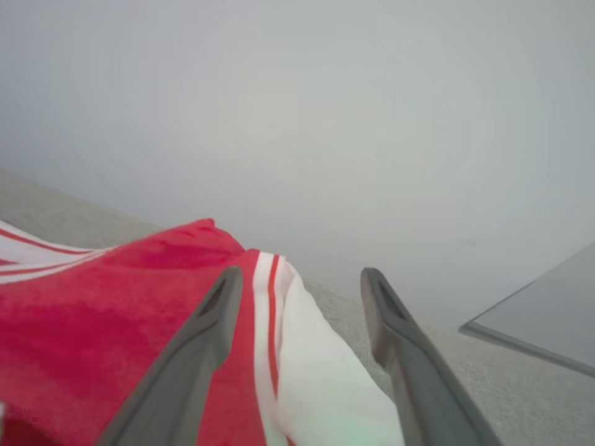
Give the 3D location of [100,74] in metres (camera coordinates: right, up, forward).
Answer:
(-0.177, 0.134, 0.270)

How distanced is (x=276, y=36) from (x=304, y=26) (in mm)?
22

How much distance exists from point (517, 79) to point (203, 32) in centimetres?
24.2

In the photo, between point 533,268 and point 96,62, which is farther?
point 533,268

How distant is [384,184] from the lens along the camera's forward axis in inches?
11.98

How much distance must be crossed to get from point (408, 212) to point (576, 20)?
193mm

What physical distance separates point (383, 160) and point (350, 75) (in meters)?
0.084

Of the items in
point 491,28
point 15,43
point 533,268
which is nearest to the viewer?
point 491,28

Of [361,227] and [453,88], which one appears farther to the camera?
[361,227]

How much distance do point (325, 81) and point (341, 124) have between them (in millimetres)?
40

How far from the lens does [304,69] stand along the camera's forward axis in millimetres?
244

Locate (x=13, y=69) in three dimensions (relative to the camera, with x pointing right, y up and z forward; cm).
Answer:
(-27.2, 14.7, 27.9)

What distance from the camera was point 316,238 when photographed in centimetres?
36.9

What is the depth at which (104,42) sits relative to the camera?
0.823 feet

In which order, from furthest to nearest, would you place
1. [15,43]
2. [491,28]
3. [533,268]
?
[533,268] → [15,43] → [491,28]

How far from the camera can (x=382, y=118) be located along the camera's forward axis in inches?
10.29

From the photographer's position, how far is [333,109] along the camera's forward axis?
10.32 inches

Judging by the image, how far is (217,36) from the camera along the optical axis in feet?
0.775

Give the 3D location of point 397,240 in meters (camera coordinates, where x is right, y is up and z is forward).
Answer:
(0.114, -0.020, 0.352)

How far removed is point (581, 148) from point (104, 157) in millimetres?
458

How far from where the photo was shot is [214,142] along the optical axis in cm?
30.1

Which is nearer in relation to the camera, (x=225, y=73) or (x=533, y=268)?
(x=225, y=73)

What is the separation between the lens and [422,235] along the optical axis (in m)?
0.341
